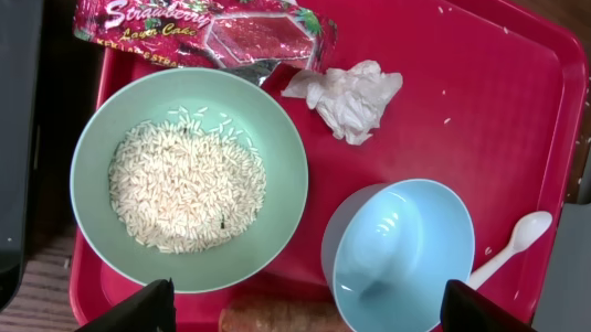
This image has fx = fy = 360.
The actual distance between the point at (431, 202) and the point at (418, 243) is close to 4 cm.
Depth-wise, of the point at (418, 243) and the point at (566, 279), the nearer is the point at (418, 243).
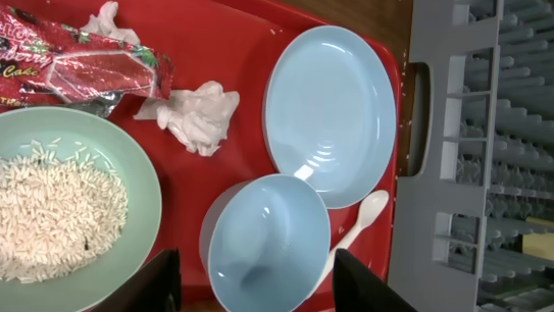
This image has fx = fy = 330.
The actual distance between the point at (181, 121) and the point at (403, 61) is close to 32 cm.
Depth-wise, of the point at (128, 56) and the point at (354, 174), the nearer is the point at (128, 56).
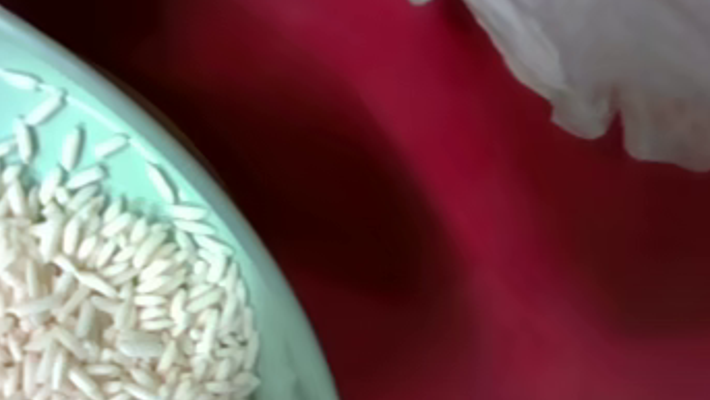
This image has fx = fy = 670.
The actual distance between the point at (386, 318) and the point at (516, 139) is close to 4 cm.
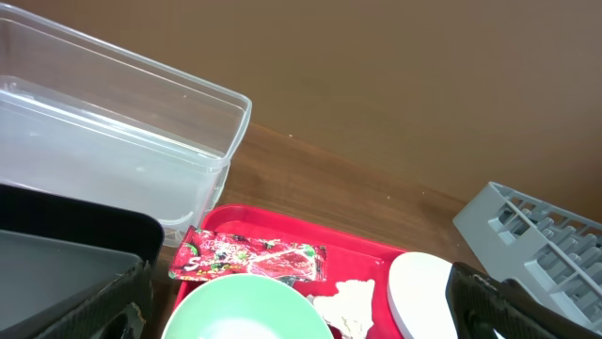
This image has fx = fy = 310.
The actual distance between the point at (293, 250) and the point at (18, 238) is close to 22 cm.
